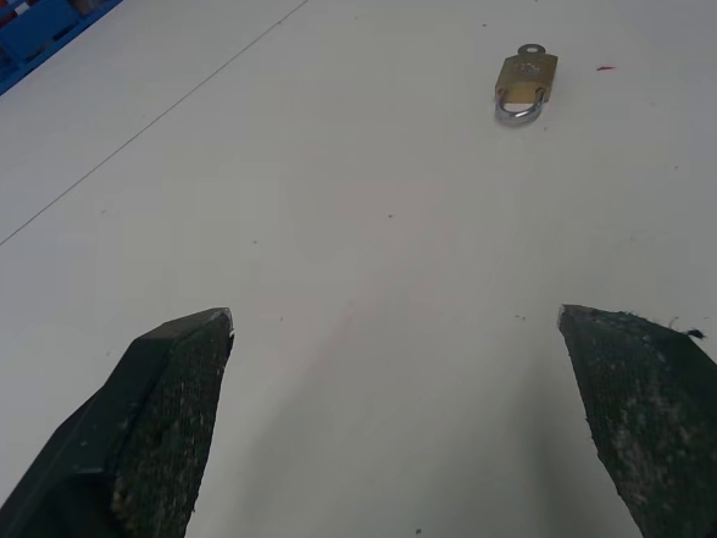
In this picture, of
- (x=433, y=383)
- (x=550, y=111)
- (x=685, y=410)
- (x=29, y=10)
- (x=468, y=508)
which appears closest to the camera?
(x=685, y=410)

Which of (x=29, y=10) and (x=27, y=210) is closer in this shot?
(x=27, y=210)

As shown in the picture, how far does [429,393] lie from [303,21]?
28.3cm

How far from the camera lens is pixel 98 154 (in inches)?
11.74

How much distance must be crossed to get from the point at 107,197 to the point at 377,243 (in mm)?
168

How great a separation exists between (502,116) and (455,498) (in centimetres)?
15.5

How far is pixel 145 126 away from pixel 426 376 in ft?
0.828

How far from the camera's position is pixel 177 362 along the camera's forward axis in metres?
0.073

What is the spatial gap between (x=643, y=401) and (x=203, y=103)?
0.292 m

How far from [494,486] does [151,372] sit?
8.9cm

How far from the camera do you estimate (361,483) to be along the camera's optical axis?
12.9 centimetres

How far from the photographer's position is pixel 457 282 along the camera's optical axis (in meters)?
0.163

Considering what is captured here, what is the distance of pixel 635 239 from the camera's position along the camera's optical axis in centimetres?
15.4

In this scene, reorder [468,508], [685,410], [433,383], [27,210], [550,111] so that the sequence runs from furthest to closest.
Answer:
[27,210], [550,111], [433,383], [468,508], [685,410]

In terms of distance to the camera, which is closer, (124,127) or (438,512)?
(438,512)

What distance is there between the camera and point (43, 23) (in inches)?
16.88

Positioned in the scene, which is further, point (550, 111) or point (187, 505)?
point (550, 111)

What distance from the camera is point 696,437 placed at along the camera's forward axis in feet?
0.202

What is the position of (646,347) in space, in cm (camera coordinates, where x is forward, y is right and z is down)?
(7.1, 4.3, 1.2)

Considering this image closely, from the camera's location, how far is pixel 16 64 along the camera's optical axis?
0.421 metres

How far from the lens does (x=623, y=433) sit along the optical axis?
78mm

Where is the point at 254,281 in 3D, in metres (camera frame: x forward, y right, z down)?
(0.189, -0.041, 0.005)

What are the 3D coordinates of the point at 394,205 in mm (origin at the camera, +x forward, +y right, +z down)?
(193, 14, -25)
